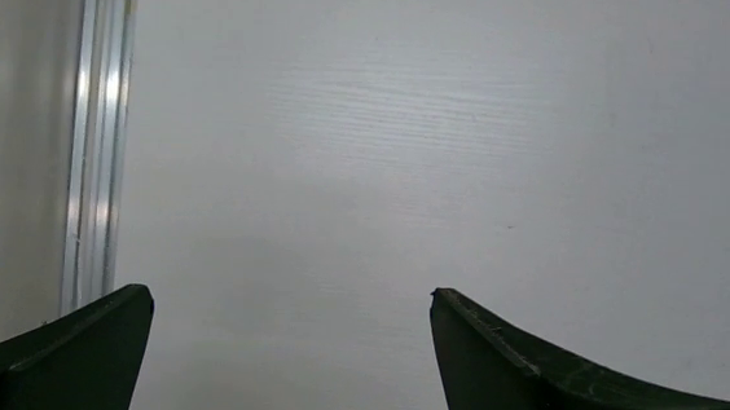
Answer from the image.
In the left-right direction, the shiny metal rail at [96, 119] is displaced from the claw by 165 mm to the left.
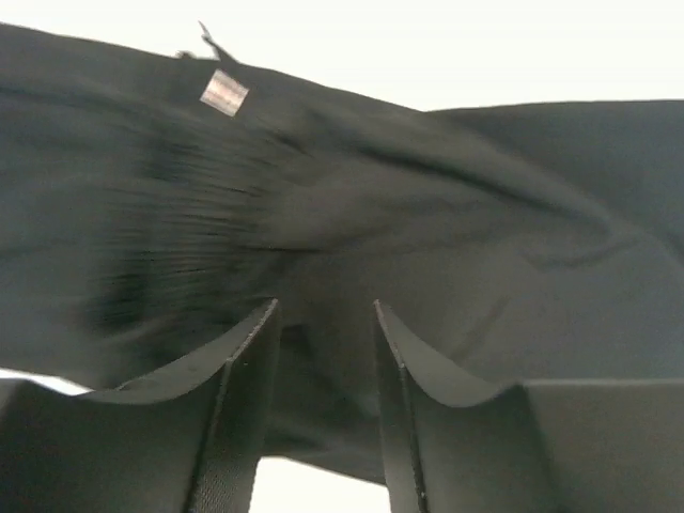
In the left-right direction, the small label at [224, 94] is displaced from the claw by 55 mm to the left.
